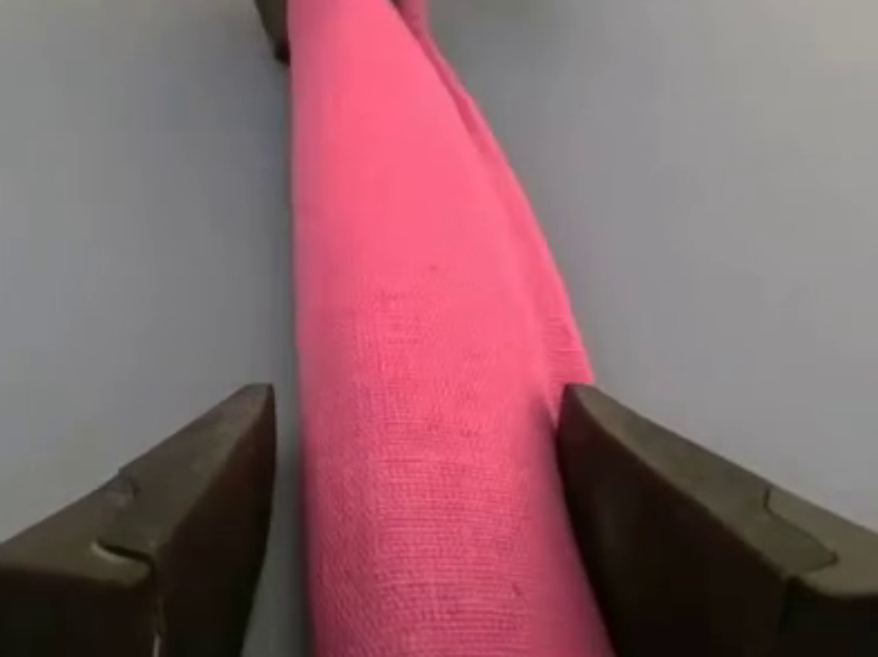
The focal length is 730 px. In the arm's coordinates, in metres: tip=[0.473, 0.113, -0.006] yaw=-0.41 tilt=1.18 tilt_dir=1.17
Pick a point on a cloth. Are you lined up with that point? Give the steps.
Cloth: pixel (436, 336)
Going straight down, the gripper lands at: (424, 410)
Offset right in the picture ≈ 0.002 m
Offset up in the picture ≈ 0.010 m
Picture right, in the arm's axes = (cos(yaw), sin(yaw)) = (cos(-0.41), sin(-0.41)) = (0.917, -0.399)
Picture up, in the arm's axes = (-sin(yaw), cos(yaw)) = (0.399, 0.917)
Move = offset right · picture right + offset up · picture up = 0.002 · (0.917, -0.399) + 0.010 · (0.399, 0.917) = (0.006, 0.008) m
New position = tip + move = (0.473, 0.113) + (0.006, 0.008) = (0.479, 0.121) m
Length of the move = √(0.006² + 0.008²) = 0.010 m
Lined up (within 0.02 m)? 0.010 < 0.02, so yes
